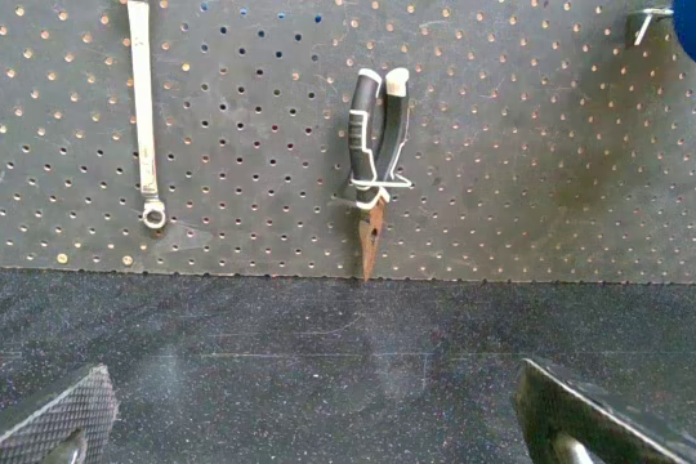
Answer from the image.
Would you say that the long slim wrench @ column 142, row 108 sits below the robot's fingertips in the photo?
No.

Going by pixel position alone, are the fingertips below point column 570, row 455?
No.

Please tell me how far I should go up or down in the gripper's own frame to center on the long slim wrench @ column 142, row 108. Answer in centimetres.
It's 2.1 centimetres up in the gripper's frame.

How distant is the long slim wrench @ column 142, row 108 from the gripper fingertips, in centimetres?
About 26.2 centimetres straight-line.

